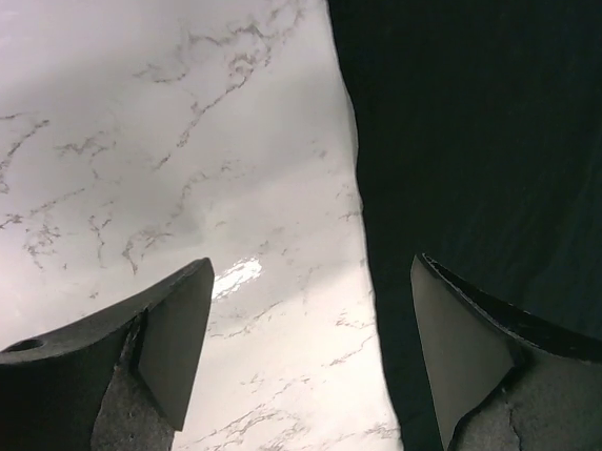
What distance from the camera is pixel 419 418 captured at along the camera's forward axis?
0.319m

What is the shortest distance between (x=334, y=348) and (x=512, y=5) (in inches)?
7.49

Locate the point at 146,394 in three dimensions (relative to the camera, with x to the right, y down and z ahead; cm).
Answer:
(-3.4, 3.8, 9.3)

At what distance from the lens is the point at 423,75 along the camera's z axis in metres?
0.169

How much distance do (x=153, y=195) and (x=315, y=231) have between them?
7.2cm

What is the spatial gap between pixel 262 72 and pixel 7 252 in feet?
0.336

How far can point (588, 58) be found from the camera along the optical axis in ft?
0.682

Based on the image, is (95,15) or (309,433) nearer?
(95,15)

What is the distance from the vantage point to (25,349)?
0.074m

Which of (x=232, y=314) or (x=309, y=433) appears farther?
(x=309, y=433)

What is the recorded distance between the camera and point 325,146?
16.7 cm

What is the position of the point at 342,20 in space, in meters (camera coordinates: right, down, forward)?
(0.015, -0.073, 0.144)

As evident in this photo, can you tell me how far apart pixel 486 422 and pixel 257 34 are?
12.7cm

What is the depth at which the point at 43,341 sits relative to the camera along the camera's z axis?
8.0 centimetres

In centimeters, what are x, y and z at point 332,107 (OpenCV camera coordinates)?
(1.2, -4.6, 15.9)

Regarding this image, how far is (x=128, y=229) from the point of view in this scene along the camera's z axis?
0.148 metres

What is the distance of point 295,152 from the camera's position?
0.162 metres

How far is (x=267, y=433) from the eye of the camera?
0.806 feet

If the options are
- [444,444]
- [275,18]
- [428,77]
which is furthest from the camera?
[428,77]

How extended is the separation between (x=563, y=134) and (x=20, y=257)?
268 mm

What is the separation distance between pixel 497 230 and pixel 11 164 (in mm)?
239

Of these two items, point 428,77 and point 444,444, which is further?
point 428,77

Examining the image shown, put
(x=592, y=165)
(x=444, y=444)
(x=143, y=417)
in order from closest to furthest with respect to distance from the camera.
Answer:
1. (x=143, y=417)
2. (x=444, y=444)
3. (x=592, y=165)
